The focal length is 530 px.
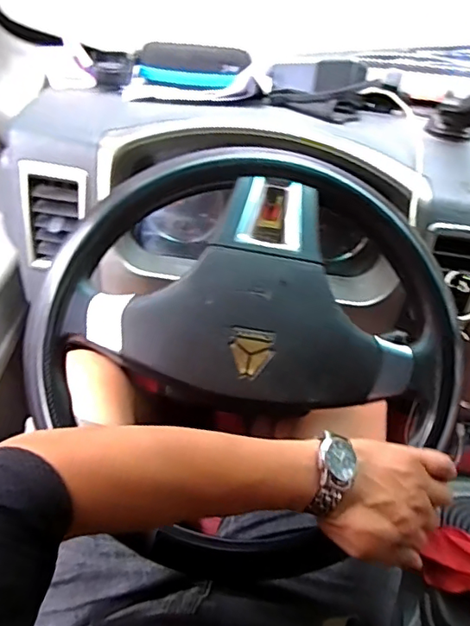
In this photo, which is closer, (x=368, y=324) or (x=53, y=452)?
(x=53, y=452)

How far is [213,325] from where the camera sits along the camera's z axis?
1.654 feet

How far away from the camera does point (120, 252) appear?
2.128 feet

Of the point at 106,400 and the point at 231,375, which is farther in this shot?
the point at 106,400

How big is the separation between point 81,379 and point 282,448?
12.66 inches

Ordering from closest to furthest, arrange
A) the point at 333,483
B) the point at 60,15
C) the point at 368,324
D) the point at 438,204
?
the point at 333,483 → the point at 438,204 → the point at 368,324 → the point at 60,15

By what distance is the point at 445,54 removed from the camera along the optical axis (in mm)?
788

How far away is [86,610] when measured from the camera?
50.8 centimetres

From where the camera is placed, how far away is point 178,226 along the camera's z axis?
0.735m

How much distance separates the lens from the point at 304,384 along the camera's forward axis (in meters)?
0.504

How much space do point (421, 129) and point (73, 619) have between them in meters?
0.721

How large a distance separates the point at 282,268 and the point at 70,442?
252mm

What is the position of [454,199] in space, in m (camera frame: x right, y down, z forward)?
(0.244, -0.124, 0.597)

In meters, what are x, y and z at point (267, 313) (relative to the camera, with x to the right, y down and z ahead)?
(0.031, 0.002, 0.502)

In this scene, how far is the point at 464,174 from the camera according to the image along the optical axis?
624mm

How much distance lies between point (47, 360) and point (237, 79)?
45.2cm

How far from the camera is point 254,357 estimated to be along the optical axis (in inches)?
19.65

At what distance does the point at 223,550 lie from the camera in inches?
18.55

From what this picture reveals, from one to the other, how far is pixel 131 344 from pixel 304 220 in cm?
20.6

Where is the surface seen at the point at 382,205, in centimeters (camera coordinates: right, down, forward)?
(14.6, -10.4, 52.9)

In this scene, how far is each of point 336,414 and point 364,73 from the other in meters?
0.454

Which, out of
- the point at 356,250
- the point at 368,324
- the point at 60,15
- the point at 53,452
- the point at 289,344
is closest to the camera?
the point at 53,452

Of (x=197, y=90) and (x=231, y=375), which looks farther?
(x=197, y=90)
